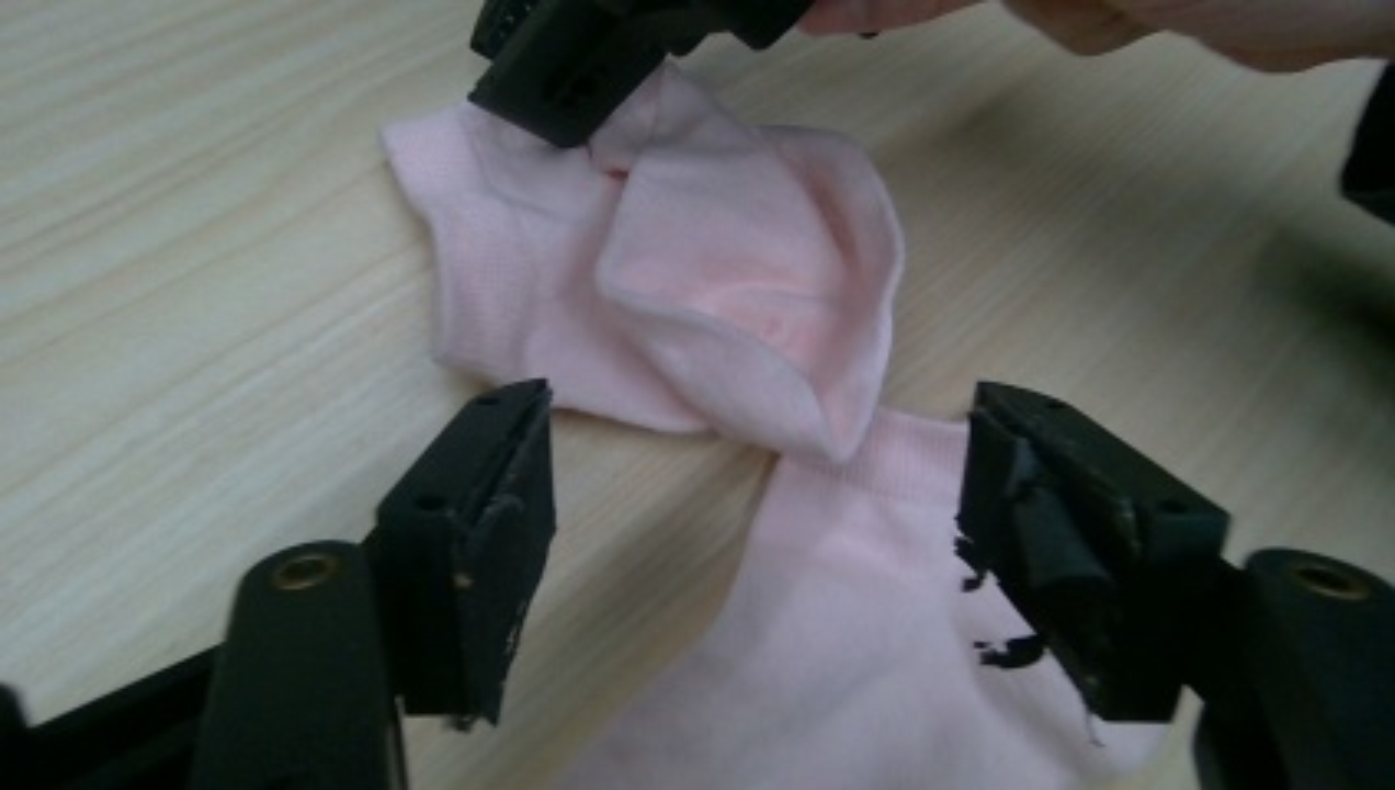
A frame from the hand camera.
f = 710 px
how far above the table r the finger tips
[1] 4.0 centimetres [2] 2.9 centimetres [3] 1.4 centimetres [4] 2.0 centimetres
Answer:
1
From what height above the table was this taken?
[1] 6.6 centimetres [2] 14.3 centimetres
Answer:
2
